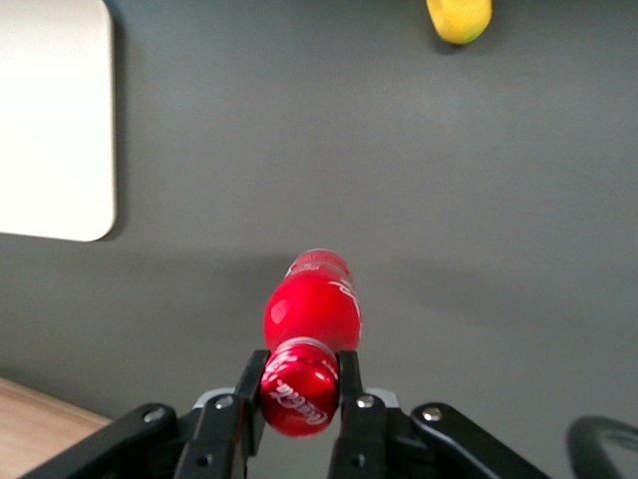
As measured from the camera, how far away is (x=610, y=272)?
1.372ft

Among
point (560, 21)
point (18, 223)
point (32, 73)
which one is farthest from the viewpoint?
point (18, 223)

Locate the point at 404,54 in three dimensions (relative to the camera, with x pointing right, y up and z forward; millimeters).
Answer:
(82, 188, 388)

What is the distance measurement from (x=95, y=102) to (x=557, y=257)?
532 mm

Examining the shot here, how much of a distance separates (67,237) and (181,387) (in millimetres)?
226

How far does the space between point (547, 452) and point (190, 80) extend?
59.9 centimetres

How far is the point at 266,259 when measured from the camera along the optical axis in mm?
436

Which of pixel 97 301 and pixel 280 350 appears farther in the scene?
pixel 97 301

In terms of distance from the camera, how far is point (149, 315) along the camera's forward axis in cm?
45.8

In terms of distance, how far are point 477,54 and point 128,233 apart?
0.42 metres

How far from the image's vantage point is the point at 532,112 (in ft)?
1.28

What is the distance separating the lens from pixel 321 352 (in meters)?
0.13

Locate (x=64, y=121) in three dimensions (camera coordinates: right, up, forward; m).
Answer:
(-0.285, 0.131, 0.418)

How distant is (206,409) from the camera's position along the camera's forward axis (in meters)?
0.10

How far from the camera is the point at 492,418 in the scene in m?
0.46

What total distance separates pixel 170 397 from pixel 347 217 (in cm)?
31.6

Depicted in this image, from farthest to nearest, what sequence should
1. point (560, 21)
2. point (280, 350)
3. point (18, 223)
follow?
point (18, 223) → point (560, 21) → point (280, 350)

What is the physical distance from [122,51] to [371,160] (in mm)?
288

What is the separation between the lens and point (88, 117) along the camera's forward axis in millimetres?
416

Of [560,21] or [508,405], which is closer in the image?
[560,21]

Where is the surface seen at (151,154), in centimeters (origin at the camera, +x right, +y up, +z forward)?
(-19.0, 9.5, 42.1)

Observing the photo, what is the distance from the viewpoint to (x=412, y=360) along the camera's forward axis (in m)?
0.45

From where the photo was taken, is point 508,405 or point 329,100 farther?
point 508,405
